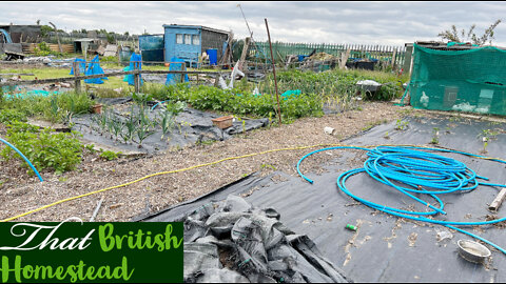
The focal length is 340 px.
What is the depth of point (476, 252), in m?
2.650
